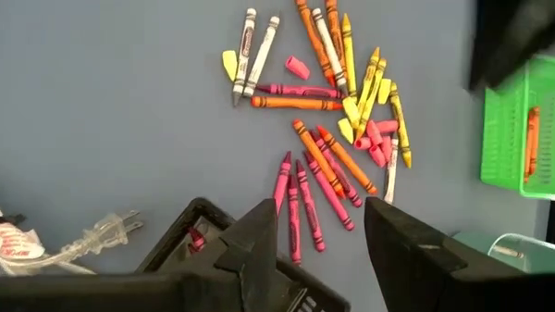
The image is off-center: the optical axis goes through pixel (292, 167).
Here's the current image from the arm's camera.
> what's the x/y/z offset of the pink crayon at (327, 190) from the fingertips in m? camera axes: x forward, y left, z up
(0.183, -0.026, -0.005)
